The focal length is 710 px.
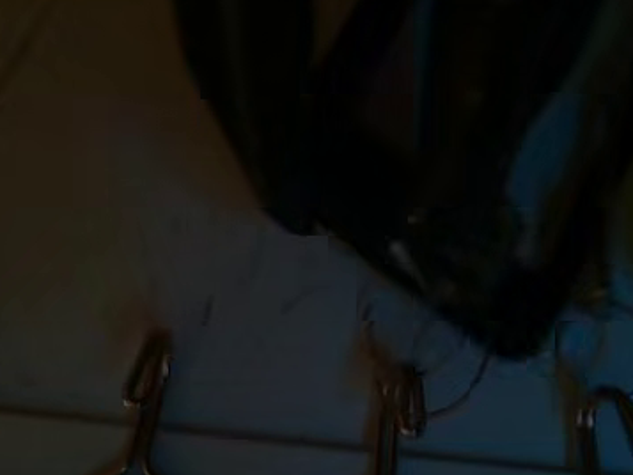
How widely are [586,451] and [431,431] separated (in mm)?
29

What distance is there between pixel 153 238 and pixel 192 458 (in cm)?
3.9

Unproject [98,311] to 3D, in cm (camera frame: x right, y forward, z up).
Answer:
(-3.7, 11.9, -1.3)

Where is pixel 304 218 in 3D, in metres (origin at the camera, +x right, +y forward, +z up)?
(-0.002, 0.094, 0.002)

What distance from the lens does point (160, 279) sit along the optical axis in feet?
0.400

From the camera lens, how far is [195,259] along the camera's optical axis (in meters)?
0.124

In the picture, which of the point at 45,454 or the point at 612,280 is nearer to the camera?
the point at 45,454

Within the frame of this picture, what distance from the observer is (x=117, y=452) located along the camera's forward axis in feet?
0.367

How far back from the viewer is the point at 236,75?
0.075 m

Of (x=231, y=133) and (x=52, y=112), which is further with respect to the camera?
(x=52, y=112)

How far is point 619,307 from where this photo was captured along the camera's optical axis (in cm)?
13.3

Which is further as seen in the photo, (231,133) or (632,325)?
(632,325)

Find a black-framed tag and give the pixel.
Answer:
[513, 96]

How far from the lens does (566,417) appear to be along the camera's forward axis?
12.6cm

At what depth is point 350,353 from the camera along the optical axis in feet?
0.404

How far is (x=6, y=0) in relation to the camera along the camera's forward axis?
0.133 meters

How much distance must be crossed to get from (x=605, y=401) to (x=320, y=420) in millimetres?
53
